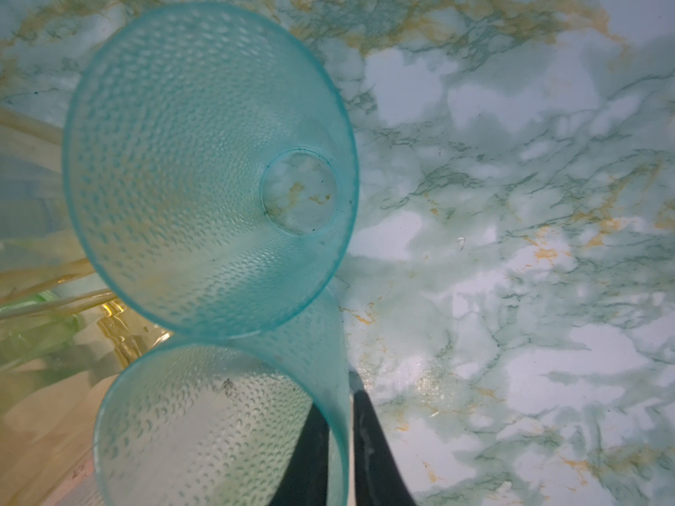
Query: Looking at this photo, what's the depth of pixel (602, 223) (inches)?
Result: 6.7 in.
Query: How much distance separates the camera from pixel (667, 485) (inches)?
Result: 7.7 in.
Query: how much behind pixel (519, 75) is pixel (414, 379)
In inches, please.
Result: 1.4 in.
